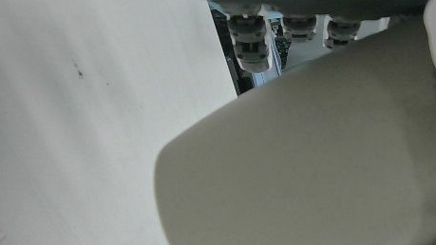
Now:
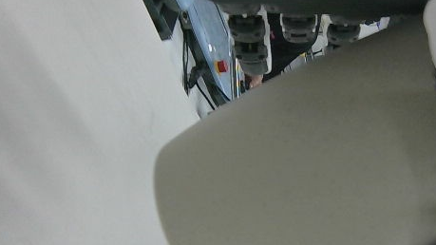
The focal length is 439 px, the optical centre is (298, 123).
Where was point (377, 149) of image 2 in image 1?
moved
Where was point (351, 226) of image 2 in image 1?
moved
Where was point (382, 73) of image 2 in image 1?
moved
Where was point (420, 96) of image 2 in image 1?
moved
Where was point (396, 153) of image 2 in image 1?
moved
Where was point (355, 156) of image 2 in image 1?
moved
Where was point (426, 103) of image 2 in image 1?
moved
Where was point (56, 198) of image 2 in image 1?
out of view
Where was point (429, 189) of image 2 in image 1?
moved
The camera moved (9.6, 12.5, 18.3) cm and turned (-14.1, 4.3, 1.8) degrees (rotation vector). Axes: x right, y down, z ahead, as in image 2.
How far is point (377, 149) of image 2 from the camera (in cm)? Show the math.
In image 1: it moved, so can't triangulate
Estimated depth: about 10.7 cm
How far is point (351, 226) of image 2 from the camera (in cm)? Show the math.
In image 1: it moved, so can't triangulate
Estimated depth: about 11.1 cm
